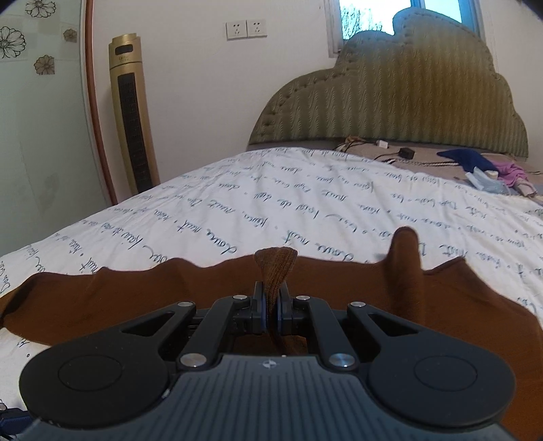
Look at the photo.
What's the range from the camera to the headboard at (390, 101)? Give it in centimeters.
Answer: About 97.4 centimeters.
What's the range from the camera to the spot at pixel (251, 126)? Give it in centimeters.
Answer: About 104.0 centimeters.
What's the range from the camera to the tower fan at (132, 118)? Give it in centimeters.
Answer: About 76.5 centimeters.
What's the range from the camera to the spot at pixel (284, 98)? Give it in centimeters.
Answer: About 95.8 centimeters.
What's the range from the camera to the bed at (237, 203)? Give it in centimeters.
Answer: About 39.1 centimeters.
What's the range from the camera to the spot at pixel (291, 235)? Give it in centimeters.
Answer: About 32.3 centimeters.
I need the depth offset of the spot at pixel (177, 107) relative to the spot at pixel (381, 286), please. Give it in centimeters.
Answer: About 73.4 centimeters.
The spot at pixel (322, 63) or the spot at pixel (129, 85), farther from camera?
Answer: The spot at pixel (322, 63).
